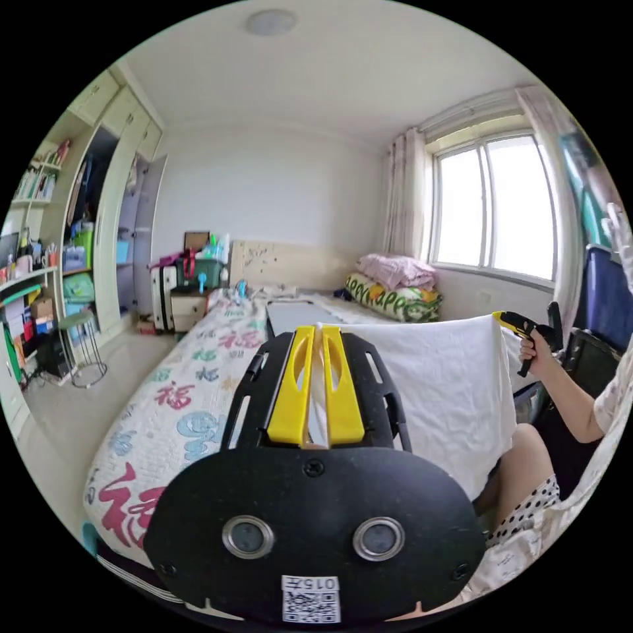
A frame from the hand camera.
[request] Which sits closer to the camera, the surface at (204, 289) or the surface at (322, 311), in this frame?
[reply] surface at (322, 311)
[request] distance camera the surface at (426, 211)
I need it in feet. Just the number.
[reply] 8.7
[request] How far from the camera would you say the surface at (161, 305) is? I need it in feet. Just the number.
[reply] 7.9
[request] Please determine how far apart the surface at (457, 308) and the surface at (239, 299) are. I need it in feet. Just the number.
[reply] 10.2
[request] Find the real distance, not the image one, between the surface at (158, 249) and the surface at (161, 305). I need it in feet. Just the number.
[reply] 4.0
[request] What distance separates the surface at (158, 249) from the camera? I need it in feet. Just the number.
[reply] 8.4
